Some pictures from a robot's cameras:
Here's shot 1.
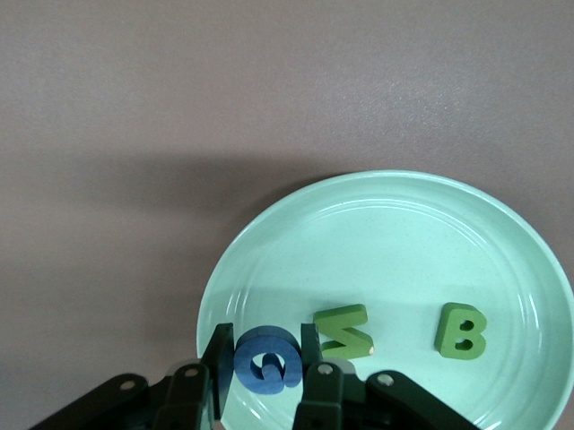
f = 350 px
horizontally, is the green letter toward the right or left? right
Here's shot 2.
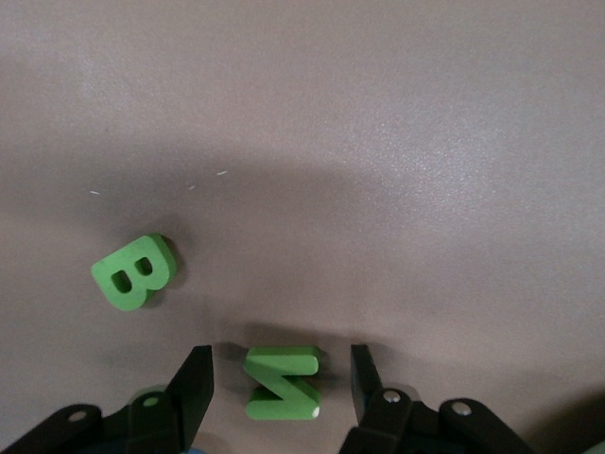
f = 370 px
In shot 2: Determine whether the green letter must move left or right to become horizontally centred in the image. right
